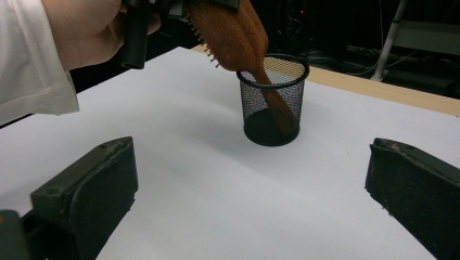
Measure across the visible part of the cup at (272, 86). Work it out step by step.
Actual size: about 12.4 cm
Opposite edges: (272, 54), (272, 145)
Size in the image = 145 - 54 = 91 px
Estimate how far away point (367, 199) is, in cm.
25.3
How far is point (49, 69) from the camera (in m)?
0.22
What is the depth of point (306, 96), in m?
0.41
